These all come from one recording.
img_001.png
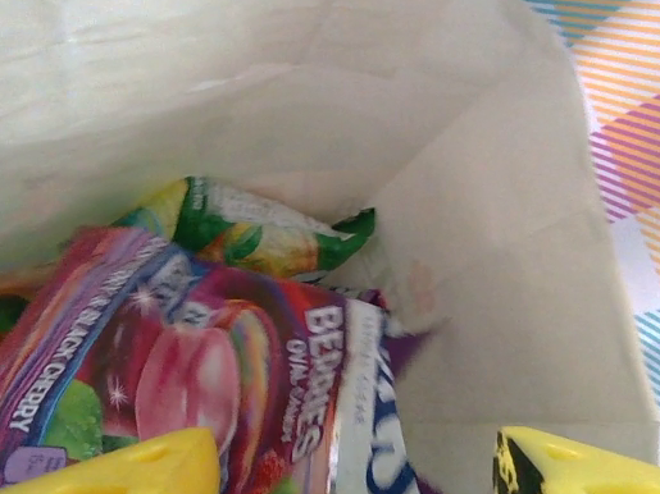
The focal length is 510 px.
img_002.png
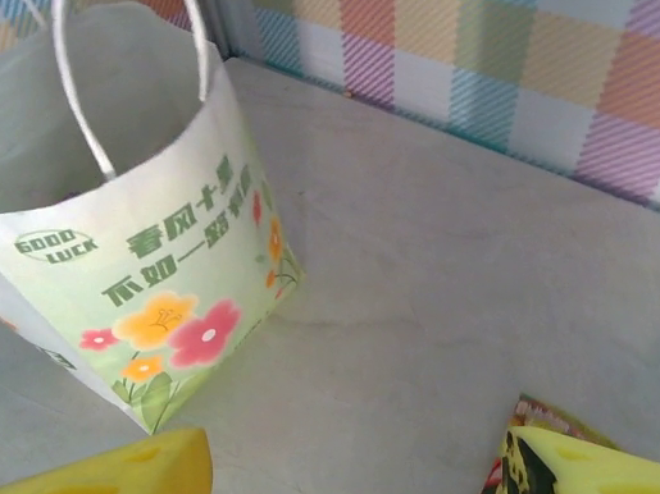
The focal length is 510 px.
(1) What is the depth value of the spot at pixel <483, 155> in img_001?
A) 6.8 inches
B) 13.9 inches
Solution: A)
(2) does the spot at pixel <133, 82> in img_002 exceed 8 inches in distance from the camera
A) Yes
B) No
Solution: A)
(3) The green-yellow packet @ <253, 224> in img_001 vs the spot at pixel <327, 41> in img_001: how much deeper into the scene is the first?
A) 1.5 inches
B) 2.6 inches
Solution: B)
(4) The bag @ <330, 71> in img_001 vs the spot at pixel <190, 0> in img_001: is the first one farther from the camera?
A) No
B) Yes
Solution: B)
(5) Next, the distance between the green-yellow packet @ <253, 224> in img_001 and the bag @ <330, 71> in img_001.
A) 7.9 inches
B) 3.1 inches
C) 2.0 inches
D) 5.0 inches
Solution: B)
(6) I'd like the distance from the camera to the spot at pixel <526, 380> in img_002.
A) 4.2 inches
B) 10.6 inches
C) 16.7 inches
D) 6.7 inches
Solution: C)
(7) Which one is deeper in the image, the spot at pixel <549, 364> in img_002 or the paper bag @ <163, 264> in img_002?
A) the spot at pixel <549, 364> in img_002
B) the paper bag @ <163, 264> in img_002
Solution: A)
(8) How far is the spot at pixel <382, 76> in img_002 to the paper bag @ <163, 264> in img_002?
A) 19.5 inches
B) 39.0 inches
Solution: A)
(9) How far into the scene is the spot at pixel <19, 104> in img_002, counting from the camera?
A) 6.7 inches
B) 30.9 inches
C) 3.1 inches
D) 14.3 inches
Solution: D)
